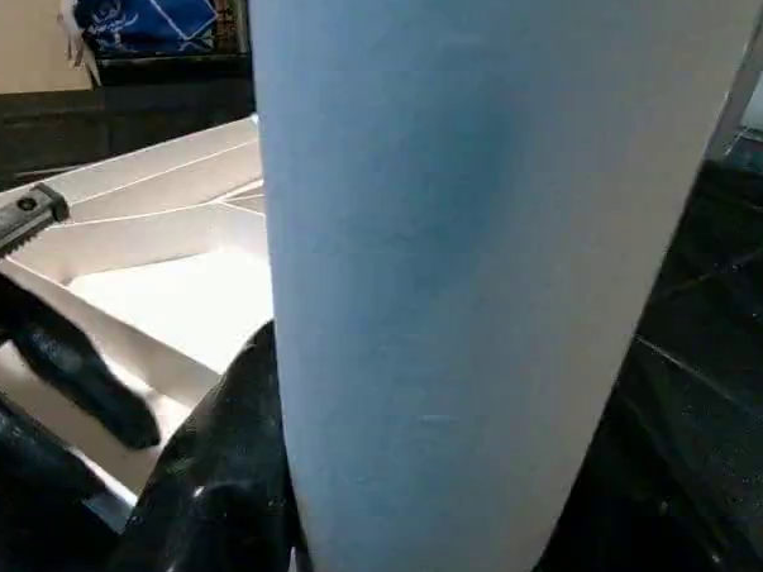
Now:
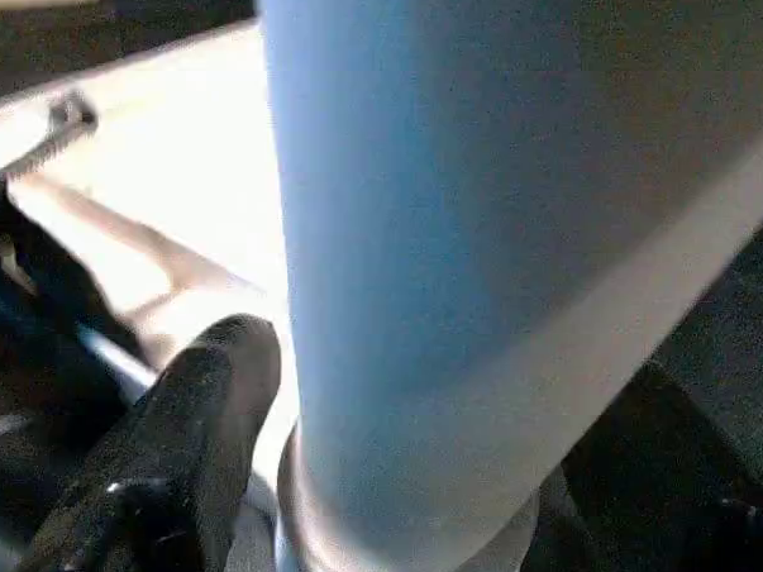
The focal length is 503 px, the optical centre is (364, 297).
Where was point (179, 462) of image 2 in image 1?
on the gripper
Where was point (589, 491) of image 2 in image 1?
on the gripper
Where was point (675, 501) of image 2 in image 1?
out of view
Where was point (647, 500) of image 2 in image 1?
out of view
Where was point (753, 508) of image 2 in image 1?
on the gripper
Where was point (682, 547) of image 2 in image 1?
out of view
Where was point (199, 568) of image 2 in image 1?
on the gripper
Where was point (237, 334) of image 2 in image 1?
on the gripper
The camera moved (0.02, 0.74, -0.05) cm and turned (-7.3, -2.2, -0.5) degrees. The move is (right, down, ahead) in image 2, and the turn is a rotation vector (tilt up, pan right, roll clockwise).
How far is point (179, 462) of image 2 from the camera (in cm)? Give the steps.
Same point in image 1: it moves with the camera, so can't triangulate
Estimated depth ≈ 6.2 cm
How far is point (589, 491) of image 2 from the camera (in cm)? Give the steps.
Same point in image 1: it moves with the camera, so can't triangulate
Estimated depth ≈ 7.0 cm
